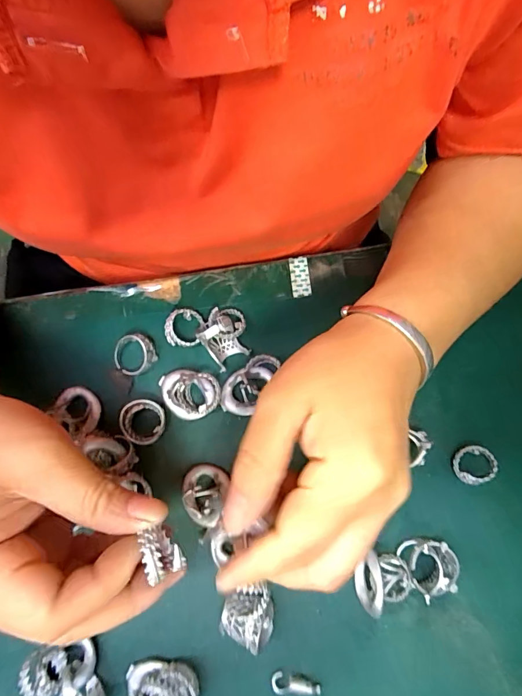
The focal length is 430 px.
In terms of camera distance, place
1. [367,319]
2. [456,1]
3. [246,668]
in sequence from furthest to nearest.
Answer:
[246,668] > [367,319] > [456,1]

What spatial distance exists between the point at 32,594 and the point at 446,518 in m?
0.22

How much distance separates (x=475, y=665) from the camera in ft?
0.75

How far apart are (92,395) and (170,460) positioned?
0.211ft

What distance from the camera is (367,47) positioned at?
155 millimetres

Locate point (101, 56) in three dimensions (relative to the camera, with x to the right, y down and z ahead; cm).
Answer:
(-5.7, -10.4, 15.6)

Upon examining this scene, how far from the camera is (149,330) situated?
0.28m

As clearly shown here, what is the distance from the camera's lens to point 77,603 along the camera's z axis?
14.9 cm

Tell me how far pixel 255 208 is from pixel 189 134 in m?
0.05

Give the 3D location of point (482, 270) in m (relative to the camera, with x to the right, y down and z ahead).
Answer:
(0.112, -0.039, 0.215)

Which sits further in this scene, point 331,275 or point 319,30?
point 331,275

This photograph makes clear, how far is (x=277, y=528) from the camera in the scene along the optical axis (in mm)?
162

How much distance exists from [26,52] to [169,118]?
0.06 meters

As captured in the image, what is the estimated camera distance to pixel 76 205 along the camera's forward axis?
8.71 inches

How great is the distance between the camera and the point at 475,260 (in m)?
0.21

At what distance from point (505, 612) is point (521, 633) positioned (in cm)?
1.3

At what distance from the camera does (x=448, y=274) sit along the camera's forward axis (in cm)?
20.8

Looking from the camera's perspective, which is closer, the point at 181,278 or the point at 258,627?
the point at 258,627

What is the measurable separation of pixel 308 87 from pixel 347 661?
0.934ft

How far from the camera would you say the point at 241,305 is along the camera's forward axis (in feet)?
0.94

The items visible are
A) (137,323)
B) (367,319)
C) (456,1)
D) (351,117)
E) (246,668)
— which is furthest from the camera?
(137,323)

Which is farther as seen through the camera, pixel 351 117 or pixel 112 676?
pixel 112 676

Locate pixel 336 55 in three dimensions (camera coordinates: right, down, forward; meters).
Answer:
(0.028, -0.108, 0.160)
